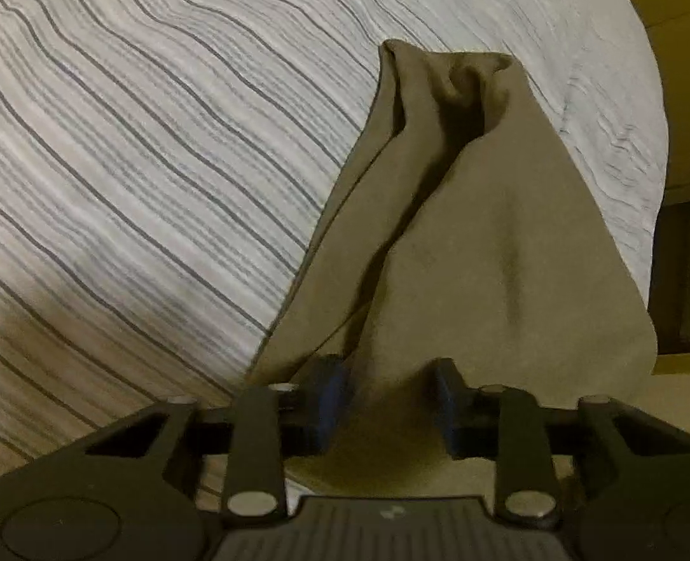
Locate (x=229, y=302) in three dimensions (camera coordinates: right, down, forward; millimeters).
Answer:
(-47, 9, 190)

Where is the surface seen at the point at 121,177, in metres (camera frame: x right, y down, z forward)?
(-0.090, -0.040, 0.172)

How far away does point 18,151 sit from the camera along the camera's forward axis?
0.486 ft

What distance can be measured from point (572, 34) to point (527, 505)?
494mm

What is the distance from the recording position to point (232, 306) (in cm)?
19.0

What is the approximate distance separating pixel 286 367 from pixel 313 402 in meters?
0.085

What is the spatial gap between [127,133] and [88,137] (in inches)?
0.68

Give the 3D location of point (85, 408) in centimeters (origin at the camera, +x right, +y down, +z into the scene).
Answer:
(-9.5, 4.6, 15.1)

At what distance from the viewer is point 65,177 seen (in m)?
0.159

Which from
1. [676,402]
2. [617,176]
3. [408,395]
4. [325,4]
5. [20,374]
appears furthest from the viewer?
[676,402]

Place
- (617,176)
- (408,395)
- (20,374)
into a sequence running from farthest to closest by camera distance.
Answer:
(617,176) > (408,395) > (20,374)

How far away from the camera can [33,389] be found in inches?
5.55

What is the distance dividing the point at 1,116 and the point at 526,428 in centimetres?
20.3

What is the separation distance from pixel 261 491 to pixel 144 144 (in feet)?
0.519

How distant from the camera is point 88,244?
0.162 m

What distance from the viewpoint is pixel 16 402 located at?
5.36 inches

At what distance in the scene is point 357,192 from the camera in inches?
8.29

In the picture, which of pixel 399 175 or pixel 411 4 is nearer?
pixel 399 175

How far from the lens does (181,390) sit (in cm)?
17.2

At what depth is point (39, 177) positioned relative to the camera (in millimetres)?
153

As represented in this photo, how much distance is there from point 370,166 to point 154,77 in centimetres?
10.7

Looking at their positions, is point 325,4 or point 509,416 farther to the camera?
point 325,4
